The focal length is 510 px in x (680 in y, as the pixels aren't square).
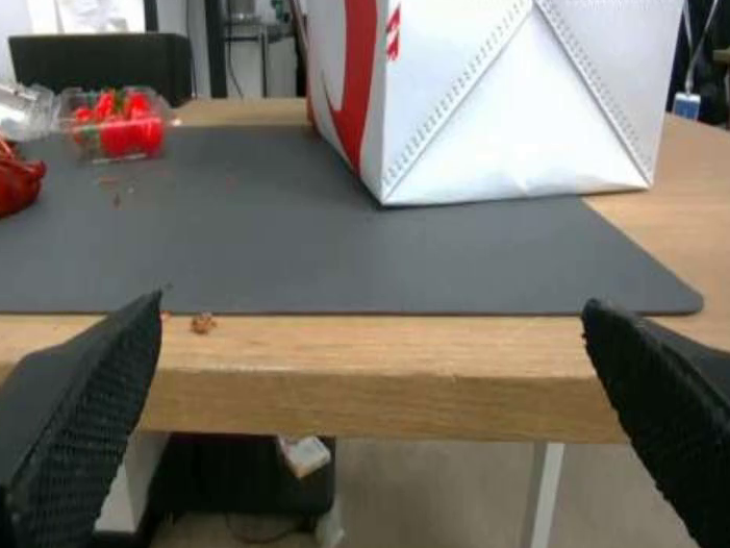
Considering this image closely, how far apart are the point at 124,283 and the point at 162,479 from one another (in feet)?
3.65

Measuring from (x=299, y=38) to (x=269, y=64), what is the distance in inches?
33.56

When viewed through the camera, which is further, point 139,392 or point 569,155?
point 569,155

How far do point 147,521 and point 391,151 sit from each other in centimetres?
109.4

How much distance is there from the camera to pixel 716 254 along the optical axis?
26.7 centimetres

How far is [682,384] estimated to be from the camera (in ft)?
0.29

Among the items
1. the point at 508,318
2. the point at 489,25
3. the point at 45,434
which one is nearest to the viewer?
the point at 45,434

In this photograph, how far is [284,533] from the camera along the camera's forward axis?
1.18m

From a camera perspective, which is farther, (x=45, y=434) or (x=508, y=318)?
(x=508, y=318)

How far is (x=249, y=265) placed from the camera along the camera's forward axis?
248 millimetres

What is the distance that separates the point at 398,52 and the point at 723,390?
9.50 inches

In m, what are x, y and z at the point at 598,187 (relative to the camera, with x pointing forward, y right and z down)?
(0.352, 0.156, -0.043)

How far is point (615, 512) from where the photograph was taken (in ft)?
4.09

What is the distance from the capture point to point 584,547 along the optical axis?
115.7 centimetres

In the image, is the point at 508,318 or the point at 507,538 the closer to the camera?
the point at 508,318

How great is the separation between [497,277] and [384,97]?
0.11 metres

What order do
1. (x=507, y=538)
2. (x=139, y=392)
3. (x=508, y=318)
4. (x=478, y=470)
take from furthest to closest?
(x=478, y=470)
(x=507, y=538)
(x=508, y=318)
(x=139, y=392)

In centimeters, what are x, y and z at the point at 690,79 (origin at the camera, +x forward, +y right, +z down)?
(182.6, 111.6, -50.0)

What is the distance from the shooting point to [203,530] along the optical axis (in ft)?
3.85

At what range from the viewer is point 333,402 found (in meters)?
0.18

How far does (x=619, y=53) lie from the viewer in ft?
1.09

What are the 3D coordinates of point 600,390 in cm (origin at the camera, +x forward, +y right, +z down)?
(17.4, 7.8, 2.9)

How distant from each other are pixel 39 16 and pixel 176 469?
2.708 feet
